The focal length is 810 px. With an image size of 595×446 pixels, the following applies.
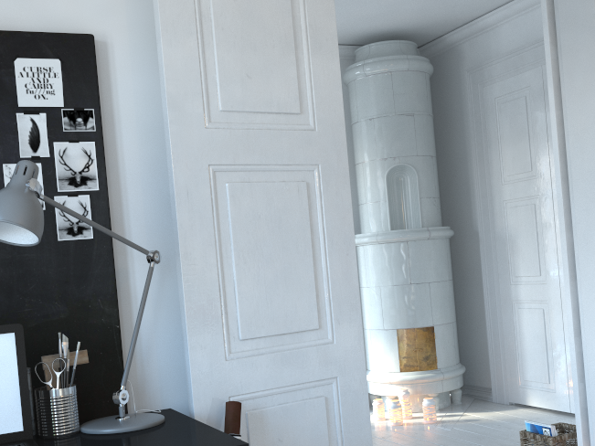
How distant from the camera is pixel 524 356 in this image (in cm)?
570

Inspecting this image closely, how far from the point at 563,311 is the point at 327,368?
3.12m

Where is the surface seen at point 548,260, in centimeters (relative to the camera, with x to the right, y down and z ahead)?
(169, 25, 543)

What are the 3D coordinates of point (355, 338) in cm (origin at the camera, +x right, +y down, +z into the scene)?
(20, 40, 276)

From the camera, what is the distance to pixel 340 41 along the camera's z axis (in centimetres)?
623

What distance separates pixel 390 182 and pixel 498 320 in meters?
1.29

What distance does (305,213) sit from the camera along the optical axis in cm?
269

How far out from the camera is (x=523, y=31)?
5.65 m

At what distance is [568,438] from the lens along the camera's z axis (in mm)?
3717

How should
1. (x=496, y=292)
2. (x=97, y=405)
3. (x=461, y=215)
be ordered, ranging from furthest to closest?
1. (x=461, y=215)
2. (x=496, y=292)
3. (x=97, y=405)

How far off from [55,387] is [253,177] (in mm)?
889

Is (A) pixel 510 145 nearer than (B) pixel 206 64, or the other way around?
(B) pixel 206 64

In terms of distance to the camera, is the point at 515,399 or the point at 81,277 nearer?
the point at 81,277

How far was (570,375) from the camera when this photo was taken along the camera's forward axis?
5.29m

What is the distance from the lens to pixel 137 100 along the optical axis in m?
2.59

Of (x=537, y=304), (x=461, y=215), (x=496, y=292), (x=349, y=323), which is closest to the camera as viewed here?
(x=349, y=323)

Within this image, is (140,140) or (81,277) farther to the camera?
(140,140)

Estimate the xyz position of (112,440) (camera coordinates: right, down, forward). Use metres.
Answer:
(-0.46, 0.54, 2.00)

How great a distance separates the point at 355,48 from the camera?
637 cm

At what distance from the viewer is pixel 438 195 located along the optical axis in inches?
240

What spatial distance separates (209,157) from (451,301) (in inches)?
151

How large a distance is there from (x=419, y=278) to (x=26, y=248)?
386cm

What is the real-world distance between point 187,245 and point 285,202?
0.38 metres
